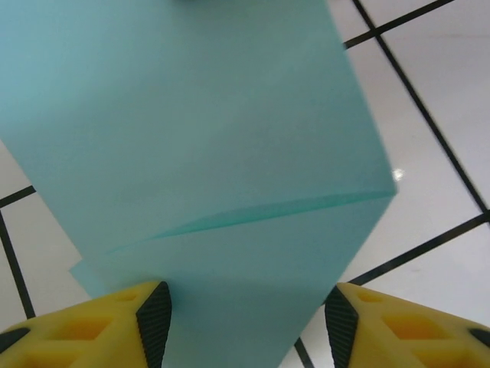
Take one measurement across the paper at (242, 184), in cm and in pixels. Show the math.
Actual size ≈ 16.5 cm
Edge pixels: (33, 184), (392, 184)
Size in pixels = 392 - 33 = 359 px
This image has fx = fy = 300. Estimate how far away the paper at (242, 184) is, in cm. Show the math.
Depth = focal length × actual size / size in pixels = 300 × 16.5 / 359 = 13.8 cm
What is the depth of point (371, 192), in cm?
13.7
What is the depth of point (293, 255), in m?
0.131
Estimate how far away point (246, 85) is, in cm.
14.4
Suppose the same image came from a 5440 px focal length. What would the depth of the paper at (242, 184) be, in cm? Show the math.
Depth = focal length × actual size / size in pixels = 5440 × 16.5 / 359 = 250.0 cm
